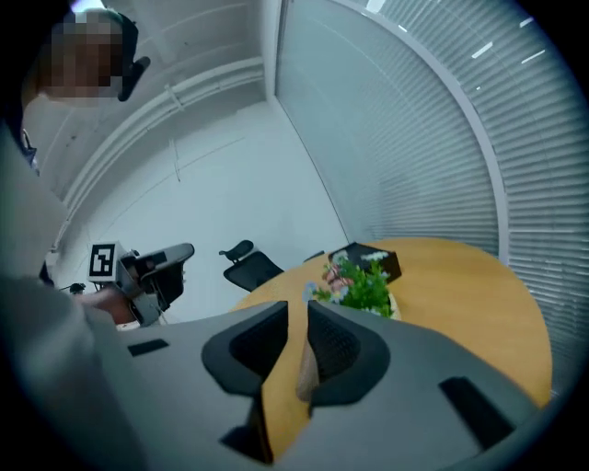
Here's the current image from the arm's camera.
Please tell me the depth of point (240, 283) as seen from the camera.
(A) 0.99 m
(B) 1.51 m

(A)

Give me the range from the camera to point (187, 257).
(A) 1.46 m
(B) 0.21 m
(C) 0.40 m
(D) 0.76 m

(B)

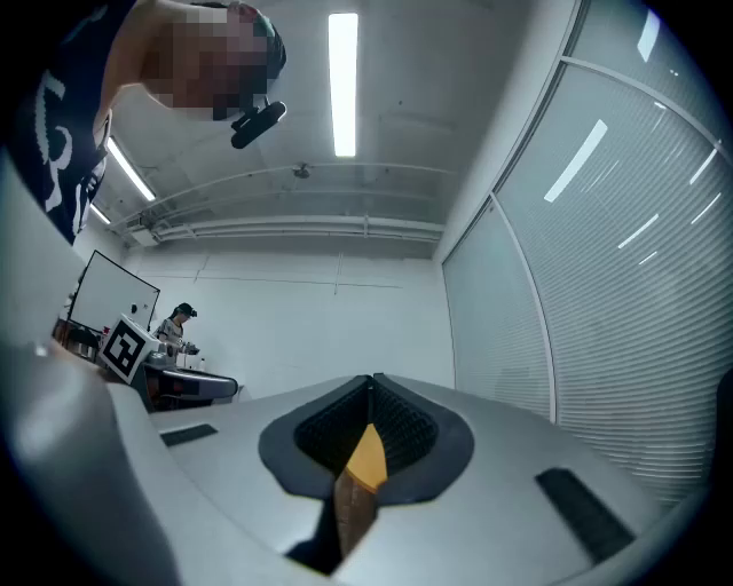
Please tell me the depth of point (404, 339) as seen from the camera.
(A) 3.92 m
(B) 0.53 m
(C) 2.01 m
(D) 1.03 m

(C)

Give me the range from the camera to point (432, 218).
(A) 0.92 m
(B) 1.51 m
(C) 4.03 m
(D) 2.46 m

(D)

